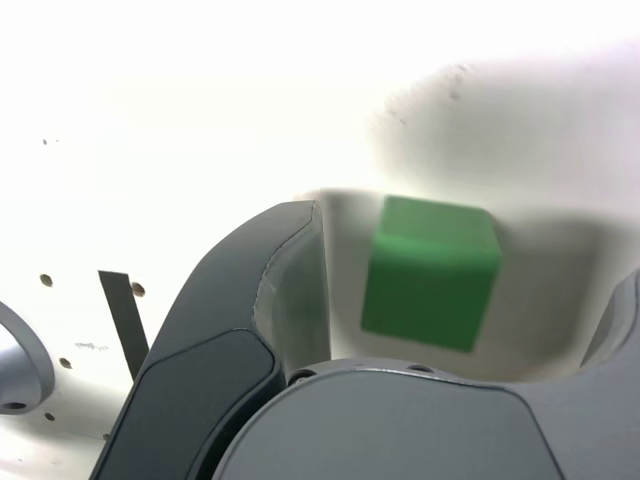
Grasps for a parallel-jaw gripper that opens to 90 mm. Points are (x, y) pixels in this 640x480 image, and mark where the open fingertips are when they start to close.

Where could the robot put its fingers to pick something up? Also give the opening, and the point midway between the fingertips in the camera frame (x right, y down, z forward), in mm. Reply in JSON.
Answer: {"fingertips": [[348, 245], [506, 268]], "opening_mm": 62, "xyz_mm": [43, 6, 156]}

